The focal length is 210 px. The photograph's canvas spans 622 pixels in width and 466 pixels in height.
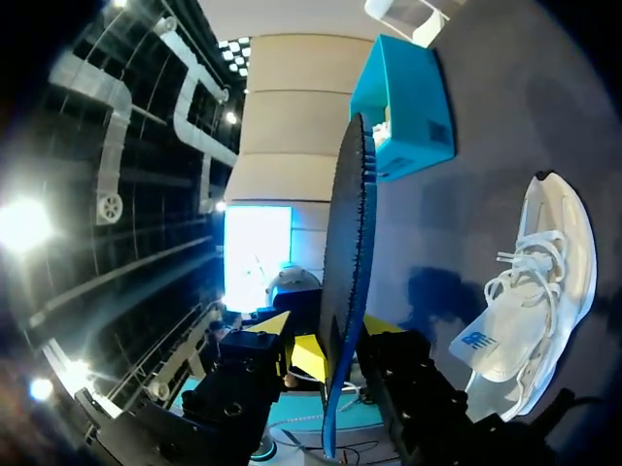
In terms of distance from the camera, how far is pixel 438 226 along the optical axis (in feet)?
1.25

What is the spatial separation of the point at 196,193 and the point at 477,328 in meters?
6.08

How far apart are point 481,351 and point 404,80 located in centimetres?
42.9

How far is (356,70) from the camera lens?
1751 mm

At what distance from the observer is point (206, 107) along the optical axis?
4.20m

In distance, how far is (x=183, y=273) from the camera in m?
4.42

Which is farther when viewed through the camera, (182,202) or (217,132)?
(217,132)

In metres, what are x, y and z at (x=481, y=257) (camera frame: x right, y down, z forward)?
(0.248, 0.030, 0.254)

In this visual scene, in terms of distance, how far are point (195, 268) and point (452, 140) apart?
612.0 cm

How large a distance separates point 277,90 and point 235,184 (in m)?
1.22

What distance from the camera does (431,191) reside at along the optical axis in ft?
1.32

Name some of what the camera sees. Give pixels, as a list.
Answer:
- insole (348,242)

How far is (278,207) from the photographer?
180.9 centimetres

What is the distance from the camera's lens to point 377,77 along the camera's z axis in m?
0.44

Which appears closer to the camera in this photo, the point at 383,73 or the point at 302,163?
the point at 383,73

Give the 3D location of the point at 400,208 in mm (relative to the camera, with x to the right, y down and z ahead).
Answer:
(224, -90, 570)

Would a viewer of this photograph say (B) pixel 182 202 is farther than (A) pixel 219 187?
No

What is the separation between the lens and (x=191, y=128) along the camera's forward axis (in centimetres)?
390.8
